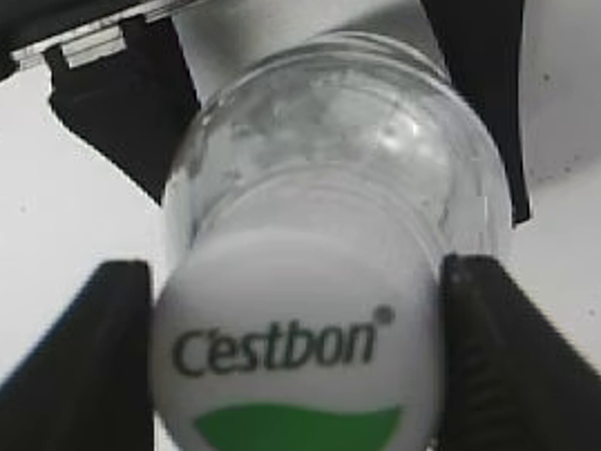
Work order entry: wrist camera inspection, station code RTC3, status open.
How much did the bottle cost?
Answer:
The photo can't tell.
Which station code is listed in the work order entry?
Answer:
RTC3
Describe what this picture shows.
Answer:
A close-up from above of a clear bottle with a white top reading "C'estbon" over a green shape, with dark gripper fingers on either side and a pale surface behind.
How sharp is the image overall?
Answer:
It is somewhat soft and low in resolution, with the dark shapes at the lower edges looking blurry.
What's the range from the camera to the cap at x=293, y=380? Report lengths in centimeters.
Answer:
10.8
